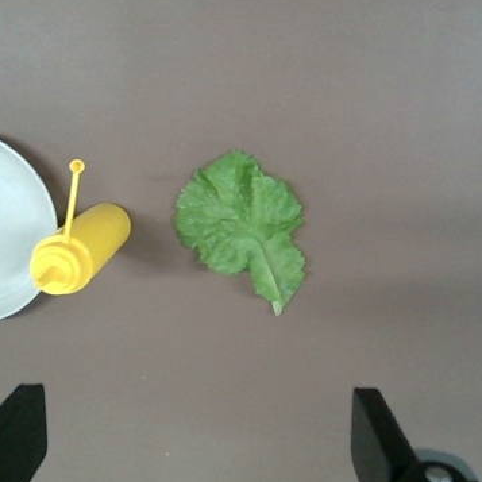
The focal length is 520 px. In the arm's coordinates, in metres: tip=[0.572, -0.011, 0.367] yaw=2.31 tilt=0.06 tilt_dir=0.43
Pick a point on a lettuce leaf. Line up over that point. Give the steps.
Lettuce leaf: pixel (236, 213)
Where the gripper would land: (229, 210)
Offset right in the image ≈ 0.007 m
Offset up in the image ≈ -0.004 m
Image right, in the arm's axes = (cos(yaw), sin(yaw)) = (cos(2.31), sin(2.31)) = (-0.674, 0.739)
Image up, in the arm's axes = (-sin(yaw), cos(yaw)) = (-0.739, -0.674)
Move = offset right × image right + offset up × image up = 0.007 × (-0.674, 0.739) + (-0.004) × (-0.739, -0.674) = (-0.002, 0.008) m
New position = tip + move = (0.572, -0.011) + (-0.002, 0.008) = (0.570, -0.003) m
Distance to move = √((-0.002)² + 0.008²) = 0.008 m
Lined up to begin with (within 0.02 m)? 0.008 < 0.02, so yes
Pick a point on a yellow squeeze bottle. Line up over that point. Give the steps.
Yellow squeeze bottle: pixel (68, 258)
Where the gripper would land: (229, 210)
Offset right in the image ≈ -0.116 m
Offset up in the image ≈ -0.012 m
Image right, in the arm's axes = (cos(yaw), sin(yaw)) = (cos(2.31), sin(2.31)) = (-0.674, 0.739)
Image up, in the arm's axes = (-sin(yaw), cos(yaw)) = (-0.739, -0.674)
Move = offset right × image right + offset up × image up = -0.116 × (-0.674, 0.739) + (-0.012) × (-0.739, -0.674) = (0.087, -0.078) m
New position = tip + move = (0.572, -0.011) + (0.087, -0.078) = (0.659, -0.089) m
Distance to move = √(0.087² + (-0.078)²) = 0.117 m
Lined up to begin with (within 0.02 m)? 0.117 ≥ 0.02, so no
